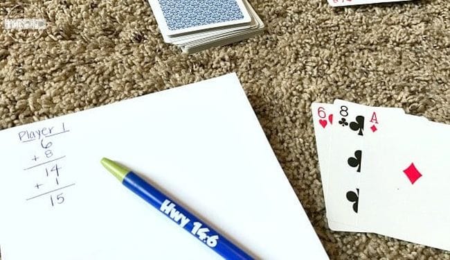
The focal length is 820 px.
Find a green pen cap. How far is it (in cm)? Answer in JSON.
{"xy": [115, 168], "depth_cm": 50.9}
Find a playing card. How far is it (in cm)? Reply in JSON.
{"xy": [350, 157], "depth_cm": 53.8}
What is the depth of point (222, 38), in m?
0.593
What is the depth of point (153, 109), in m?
0.548
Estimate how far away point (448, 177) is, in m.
0.533
